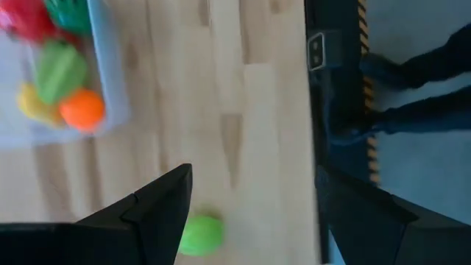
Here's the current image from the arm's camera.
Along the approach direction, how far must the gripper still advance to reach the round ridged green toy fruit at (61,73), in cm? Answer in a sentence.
Projected onto the approach axis, the distance from the fingertips to the round ridged green toy fruit at (61,73) comes to 18.9 centimeters.
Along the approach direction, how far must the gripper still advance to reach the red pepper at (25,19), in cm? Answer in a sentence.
Projected onto the approach axis, the distance from the fingertips to the red pepper at (25,19) comes to 21.1 centimeters.
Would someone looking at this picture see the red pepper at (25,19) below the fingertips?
No.
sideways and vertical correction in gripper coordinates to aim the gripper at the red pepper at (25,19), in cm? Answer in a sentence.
The in-plane displacement from the gripper axis to the red pepper at (25,19) amounts to 26.1 centimeters left and 8.8 centimeters up.
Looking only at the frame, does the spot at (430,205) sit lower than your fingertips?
Yes.
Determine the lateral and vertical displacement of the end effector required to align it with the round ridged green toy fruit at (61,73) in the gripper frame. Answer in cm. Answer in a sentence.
The alignment correction needed for the round ridged green toy fruit at (61,73) in the end effector's frame is 21.9 centimeters left and 2.9 centimeters up.
